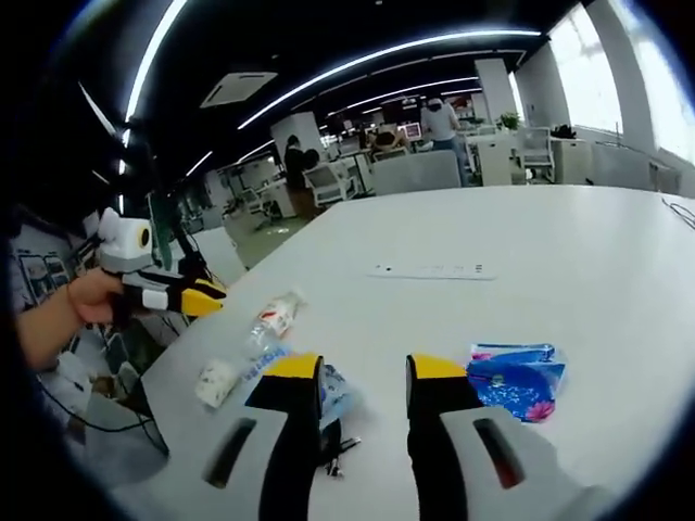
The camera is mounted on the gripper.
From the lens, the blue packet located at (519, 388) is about 18.4 cm away.
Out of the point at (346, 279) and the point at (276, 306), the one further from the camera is the point at (346, 279).
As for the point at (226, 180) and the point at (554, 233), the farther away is the point at (226, 180).
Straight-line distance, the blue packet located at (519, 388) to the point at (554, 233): 42.4 cm.
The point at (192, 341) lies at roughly 45.7 cm from the camera.
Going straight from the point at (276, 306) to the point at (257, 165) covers 563.8 cm.
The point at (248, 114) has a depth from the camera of 388.2 cm.
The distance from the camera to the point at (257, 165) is 499.7 cm.
